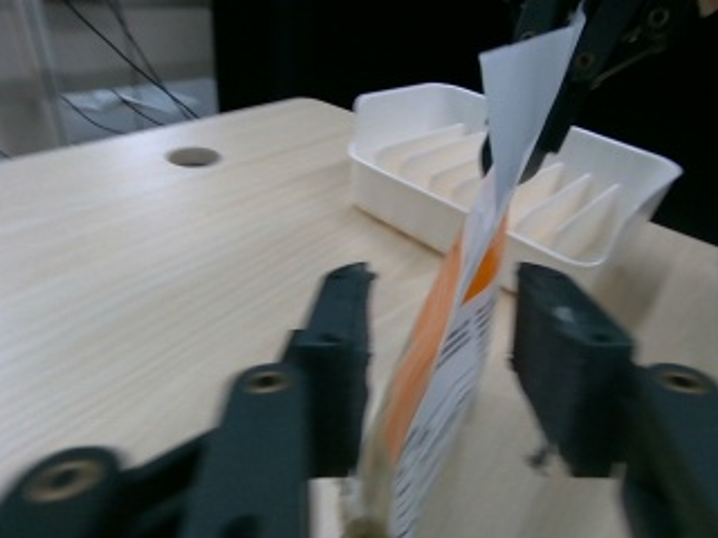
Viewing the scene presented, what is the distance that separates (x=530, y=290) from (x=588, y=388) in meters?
0.024

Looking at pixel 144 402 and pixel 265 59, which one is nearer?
pixel 144 402

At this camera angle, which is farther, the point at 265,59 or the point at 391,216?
the point at 265,59

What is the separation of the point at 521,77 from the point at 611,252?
0.231 metres

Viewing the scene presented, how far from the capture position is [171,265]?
0.348 meters

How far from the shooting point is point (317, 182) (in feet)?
1.559

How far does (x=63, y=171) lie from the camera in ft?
1.464

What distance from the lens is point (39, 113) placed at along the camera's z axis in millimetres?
1464

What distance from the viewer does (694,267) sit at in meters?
0.410

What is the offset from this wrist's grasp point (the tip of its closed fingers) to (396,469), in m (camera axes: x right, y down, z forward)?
(-0.010, 0.045, 0.014)

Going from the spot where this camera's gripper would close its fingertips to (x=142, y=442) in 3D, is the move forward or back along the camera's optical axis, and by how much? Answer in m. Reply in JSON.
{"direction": "forward", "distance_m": 0.122}

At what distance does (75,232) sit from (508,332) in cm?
31.6

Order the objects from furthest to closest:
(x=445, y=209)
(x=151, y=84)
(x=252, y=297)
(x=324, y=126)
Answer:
1. (x=151, y=84)
2. (x=324, y=126)
3. (x=445, y=209)
4. (x=252, y=297)

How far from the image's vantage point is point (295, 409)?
0.064m

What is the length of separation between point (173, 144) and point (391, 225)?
0.256 metres

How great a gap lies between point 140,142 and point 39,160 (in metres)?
0.090

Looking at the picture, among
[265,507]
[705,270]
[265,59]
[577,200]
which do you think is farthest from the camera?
[265,59]

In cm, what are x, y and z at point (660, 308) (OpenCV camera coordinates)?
(23.4, 3.1, 35.7)

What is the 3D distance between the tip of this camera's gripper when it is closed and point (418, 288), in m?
0.240

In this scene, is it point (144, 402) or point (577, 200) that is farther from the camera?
point (577, 200)

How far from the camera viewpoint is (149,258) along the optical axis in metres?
0.352

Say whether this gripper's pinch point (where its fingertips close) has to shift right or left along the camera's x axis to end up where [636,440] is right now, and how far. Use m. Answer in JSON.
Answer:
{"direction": "right", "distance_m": 0.019}

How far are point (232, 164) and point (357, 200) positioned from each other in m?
0.147

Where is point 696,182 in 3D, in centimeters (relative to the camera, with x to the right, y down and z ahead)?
(56.0, -14.4, 75.5)

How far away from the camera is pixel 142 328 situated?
0.969ft

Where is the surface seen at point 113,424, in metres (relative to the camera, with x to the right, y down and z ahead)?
(-0.116, 0.074, 0.242)

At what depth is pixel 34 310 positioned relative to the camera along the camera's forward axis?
0.984ft
